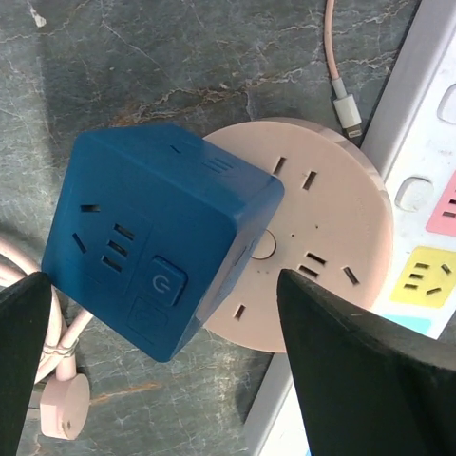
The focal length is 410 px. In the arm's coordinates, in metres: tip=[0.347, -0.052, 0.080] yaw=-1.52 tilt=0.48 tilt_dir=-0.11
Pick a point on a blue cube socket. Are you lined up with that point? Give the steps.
Blue cube socket: at (165, 209)
Going straight down, the gripper lands at: (162, 280)
Error right in the picture: about 0.000 m
Error up in the picture: about 0.033 m
Picture right, in the arm's axes = (cos(yaw), sin(yaw)) = (cos(-1.52), sin(-1.52)) = (0.051, -0.999)
Picture up, in the arm's axes = (-sin(yaw), cos(yaw)) = (0.999, 0.051)
Move = error right * picture right + error up * picture up = 0.000 * (0.051, -0.999) + 0.033 * (0.999, 0.051) = (0.033, 0.002) m
Goal = tip + move = (0.347, -0.052) + (0.033, 0.002) = (0.380, -0.050) m
Distance to move = sqrt(0.033^2 + 0.002^2) = 0.033 m
Lined up (within 0.02 m)? 0.033 >= 0.02, so no
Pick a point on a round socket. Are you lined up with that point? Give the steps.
Round socket: at (331, 228)
Going straight down, the gripper lands at: (162, 280)
Error right in the picture: about 0.068 m
Error up in the picture: about 0.012 m
Picture right, in the arm's axes = (cos(yaw), sin(yaw)) = (cos(-1.52), sin(-1.52)) = (0.051, -0.999)
Picture up, in the arm's axes = (-sin(yaw), cos(yaw)) = (0.999, 0.051)
Move = error right * picture right + error up * picture up = 0.068 * (0.051, -0.999) + 0.012 * (0.999, 0.051) = (0.015, -0.067) m
Goal = tip + move = (0.347, -0.052) + (0.015, -0.067) = (0.362, -0.119) m
Distance to move = sqrt(0.015^2 + (-0.067)^2) = 0.069 m
Lined up (within 0.02 m)? 0.069 >= 0.02, so no
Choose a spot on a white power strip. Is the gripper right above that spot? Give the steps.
White power strip: at (447, 116)
Going straight down, the gripper lands at: (162, 280)
Error right in the picture: about 0.126 m
Error up in the picture: about 0.051 m
Picture right, in the arm's axes = (cos(yaw), sin(yaw)) = (cos(-1.52), sin(-1.52)) = (0.051, -0.999)
Picture up, in the arm's axes = (-sin(yaw), cos(yaw)) = (0.999, 0.051)
Move = error right * picture right + error up * picture up = 0.126 * (0.051, -0.999) + 0.051 * (0.999, 0.051) = (0.057, -0.123) m
Goal = tip + move = (0.347, -0.052) + (0.057, -0.123) = (0.404, -0.175) m
Distance to move = sqrt(0.057^2 + (-0.123)^2) = 0.136 m
Lined up (within 0.02 m)? 0.136 >= 0.02, so no
